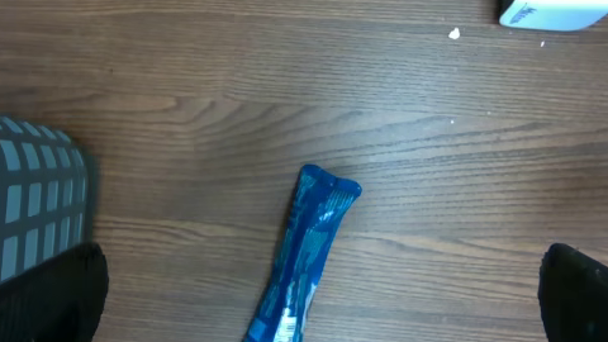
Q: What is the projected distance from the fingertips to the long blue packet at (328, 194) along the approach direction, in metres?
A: 0.238
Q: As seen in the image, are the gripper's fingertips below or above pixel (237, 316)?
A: above
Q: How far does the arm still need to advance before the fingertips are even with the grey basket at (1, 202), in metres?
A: 0.136
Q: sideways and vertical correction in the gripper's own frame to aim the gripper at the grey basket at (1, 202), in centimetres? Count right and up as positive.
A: (-19.8, -8.5)
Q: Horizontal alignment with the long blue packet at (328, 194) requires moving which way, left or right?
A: right
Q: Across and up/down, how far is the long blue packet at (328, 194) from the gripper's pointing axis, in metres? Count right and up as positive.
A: (0.010, -0.152)
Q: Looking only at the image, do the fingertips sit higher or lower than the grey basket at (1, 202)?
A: lower
